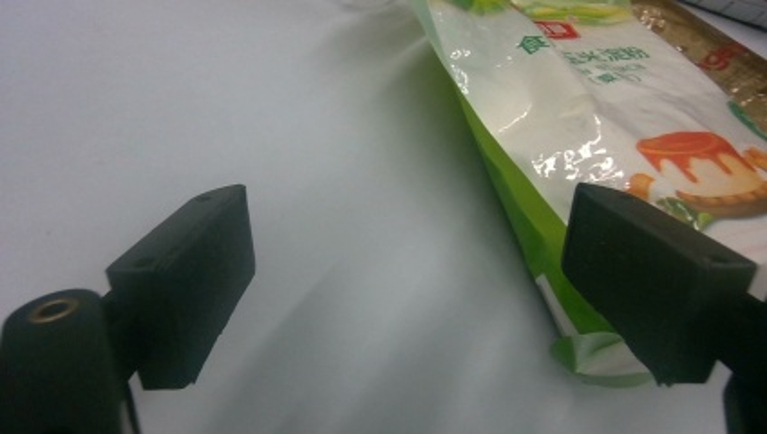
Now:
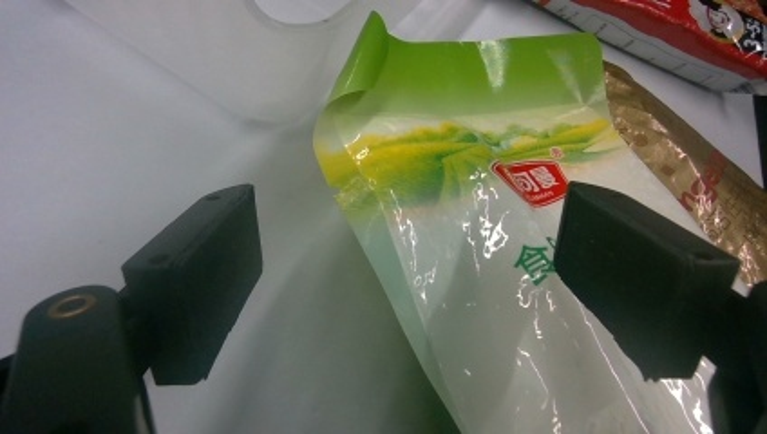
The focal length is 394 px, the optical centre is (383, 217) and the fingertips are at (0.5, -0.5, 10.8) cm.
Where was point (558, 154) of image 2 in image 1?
[572, 20]
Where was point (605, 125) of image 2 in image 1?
[620, 11]
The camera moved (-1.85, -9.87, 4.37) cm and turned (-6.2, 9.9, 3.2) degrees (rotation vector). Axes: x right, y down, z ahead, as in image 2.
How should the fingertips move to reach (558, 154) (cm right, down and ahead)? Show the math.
Same point in image 1: (572, 20)
Lens distortion: small
Without the rotation = (572, 20) rotated by (6.2, -9.9, -3.2) degrees = (491, -30)
Shift in y = -30 - 154 = -184 px
Pixels from centre = -30 - 217 = -247 px
Depth = (focal length × move down - pixels from centre × move ahead) / shift = (394 × (-9.87) - (-247) × 4.37) / (-184) = (-3888.78 - (-1079.39)) / (-184) = -2809.39 / (-184) = 15.3 cm
Right of the camera = (x - centre x) × depth / focal length = (558 - 383) × 15.3 / 394 = 6.8 cm
Down from the camera = (y - centre y) × depth / focal length = (154 - 217) × 15.3 / 394 = -2.4 cm
Offset = (right, down, depth) - fingertips = (6.8, -2.4, 15.3) - (0.5, -0.5, 10.8) = (6.3, -1.9, 4.5) cm
Would the fingertips close on that exact spot? no
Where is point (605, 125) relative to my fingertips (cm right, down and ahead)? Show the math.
Same point in image 1: (620, 11)
Lens distortion: small
Without the rotation = (620, 11) rotated by (6.2, -9.9, -3.2) degrees = (535, -38)
Shift in y = -38 - 125 = -163 px
Pixels from centre = -38 - 217 = -255 px
Depth = (focal length × move down - pixels from centre × move ahead) / shift = (394 × (-9.87) - (-255) × 4.37) / (-163) = (-3888.78 - (-1114.35)) / (-163) = -2774.43 / (-163) = 17.0 cm
Right of the camera = (x - centre x) × depth / focal length = (605 - 383) × 17.0 / 394 = 9.6 cm
Down from the camera = (y - centre y) × depth / focal length = (125 - 217) × 17.0 / 394 = -4.0 cm
Offset = (right, down, depth) - fingertips = (9.6, -4.0, 17.0) - (0.5, -0.5, 10.8) = (9.1, -3.5, 6.2) cm
Would the fingertips close on that exact spot? no
